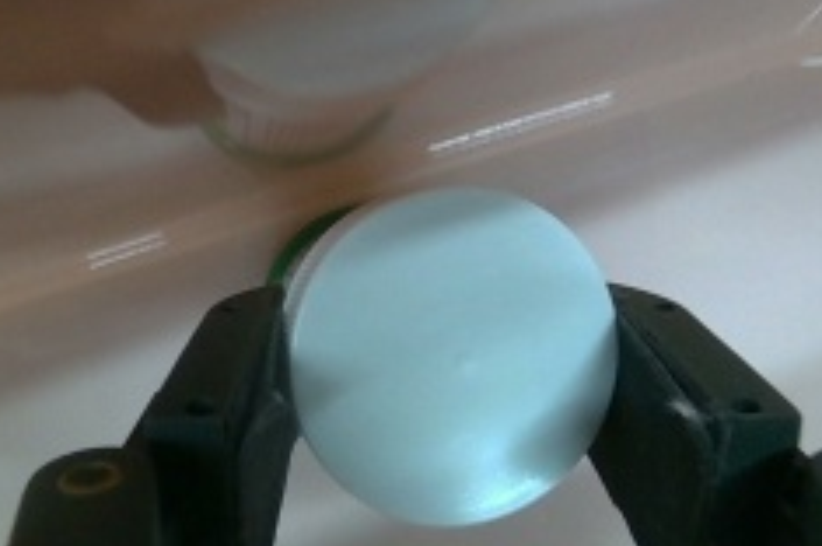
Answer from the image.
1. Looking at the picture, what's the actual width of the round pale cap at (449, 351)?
3.8 cm.
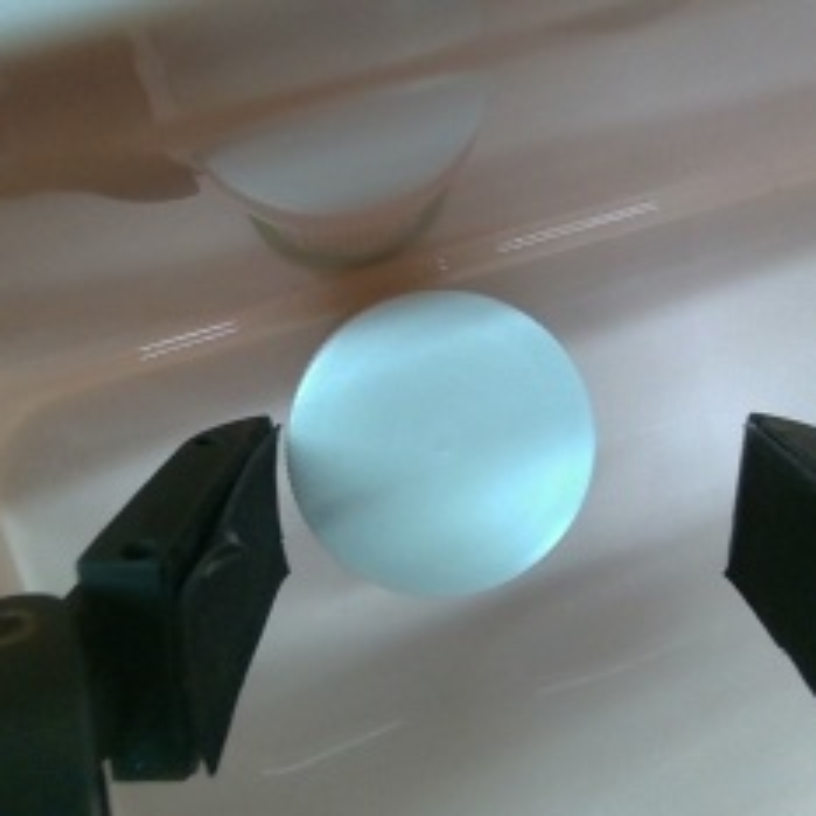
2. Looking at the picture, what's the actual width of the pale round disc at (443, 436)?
3.4 cm.
